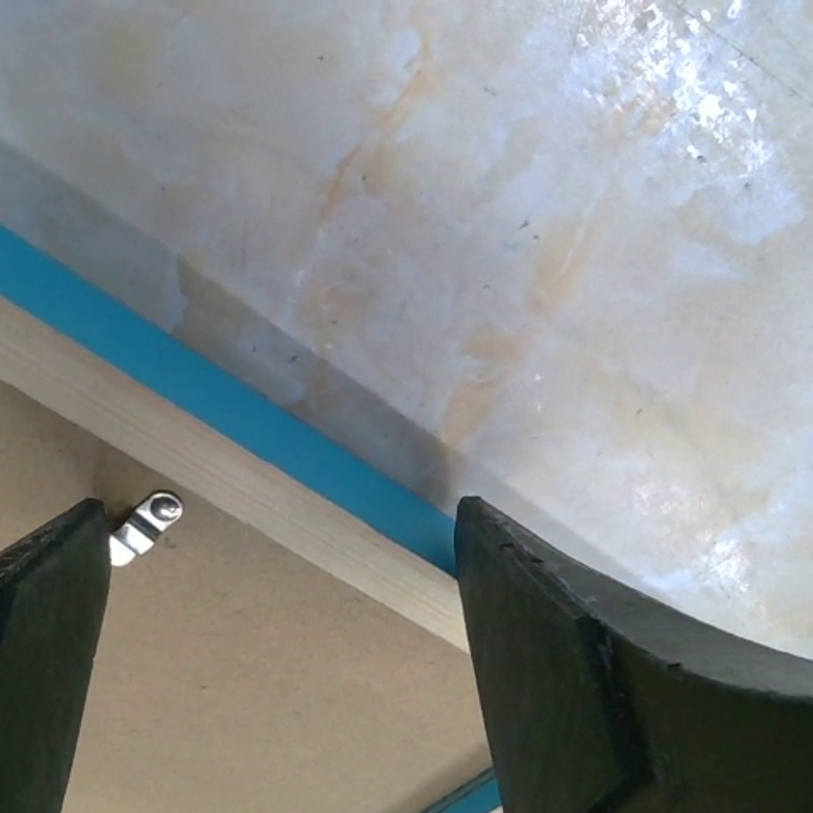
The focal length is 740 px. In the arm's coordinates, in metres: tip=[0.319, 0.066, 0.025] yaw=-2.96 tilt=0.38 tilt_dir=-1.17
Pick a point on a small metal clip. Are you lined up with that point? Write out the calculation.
Small metal clip: pixel (160, 512)
Spot straight below the gripper: (282, 512)
Offset right in the image ≈ -0.027 m
Offset up in the image ≈ -0.004 m
Image right, in the arm's axes = (cos(yaw), sin(yaw)) = (cos(-2.96), sin(-2.96)) = (-0.984, -0.181)
Image up, in the arm's axes = (-sin(yaw), cos(yaw)) = (0.181, -0.984)
Move = offset right × image right + offset up × image up = -0.027 × (-0.984, -0.181) + (-0.004) × (0.181, -0.984) = (0.026, 0.009) m
Goal = tip + move = (0.319, 0.066) + (0.026, 0.009) = (0.345, 0.075) m
Distance to move = √(0.026² + 0.009²) = 0.028 m
Lined up (within 0.02 m)? 0.028 ≥ 0.02, so no
